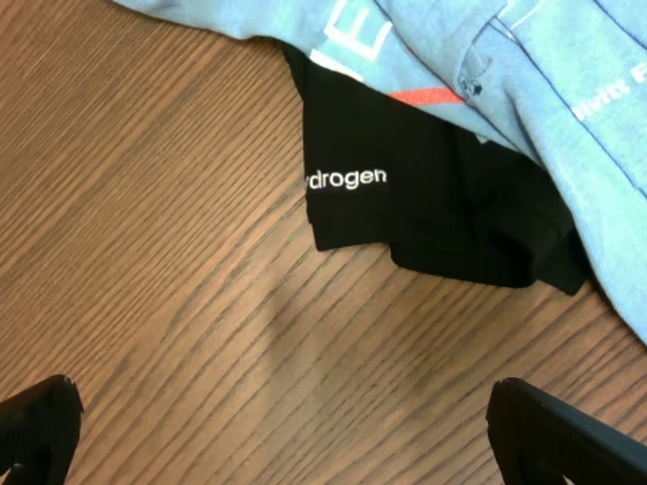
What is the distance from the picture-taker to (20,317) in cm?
24.8

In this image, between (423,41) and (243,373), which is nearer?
(423,41)

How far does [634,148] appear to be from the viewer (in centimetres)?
19.9

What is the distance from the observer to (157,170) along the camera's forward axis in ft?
0.804

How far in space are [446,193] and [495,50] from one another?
0.067 m

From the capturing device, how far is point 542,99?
19.8 centimetres

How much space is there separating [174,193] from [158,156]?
0.024m

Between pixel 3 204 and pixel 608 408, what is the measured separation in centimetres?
35.1

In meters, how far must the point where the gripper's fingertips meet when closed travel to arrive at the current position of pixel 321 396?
0.145

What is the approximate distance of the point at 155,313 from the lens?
0.792 feet

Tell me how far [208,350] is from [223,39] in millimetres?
177

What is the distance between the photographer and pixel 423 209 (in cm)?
22.1

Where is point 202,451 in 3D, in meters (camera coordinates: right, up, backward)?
(-0.067, -0.116, -0.235)

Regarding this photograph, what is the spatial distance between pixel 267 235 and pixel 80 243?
11.4 centimetres

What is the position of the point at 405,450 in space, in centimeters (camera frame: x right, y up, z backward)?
(4.1, -10.6, -22.6)

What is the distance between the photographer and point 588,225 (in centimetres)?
19.8

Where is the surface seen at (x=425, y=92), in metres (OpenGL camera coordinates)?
(0.049, 0.074, -0.219)

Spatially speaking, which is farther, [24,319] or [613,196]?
[24,319]

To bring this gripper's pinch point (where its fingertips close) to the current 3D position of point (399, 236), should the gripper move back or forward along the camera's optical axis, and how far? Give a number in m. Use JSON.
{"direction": "forward", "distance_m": 0.128}

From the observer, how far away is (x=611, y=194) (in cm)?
19.9

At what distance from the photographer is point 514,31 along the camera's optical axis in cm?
20.0

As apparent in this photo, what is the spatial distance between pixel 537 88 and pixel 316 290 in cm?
13.9

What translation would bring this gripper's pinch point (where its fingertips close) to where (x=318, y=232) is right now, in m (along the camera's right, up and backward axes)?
(0.006, 0.040, -0.134)

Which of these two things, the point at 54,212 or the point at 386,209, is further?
the point at 54,212

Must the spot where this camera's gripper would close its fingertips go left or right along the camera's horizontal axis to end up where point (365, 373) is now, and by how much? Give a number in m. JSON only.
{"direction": "right", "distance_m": 0.031}
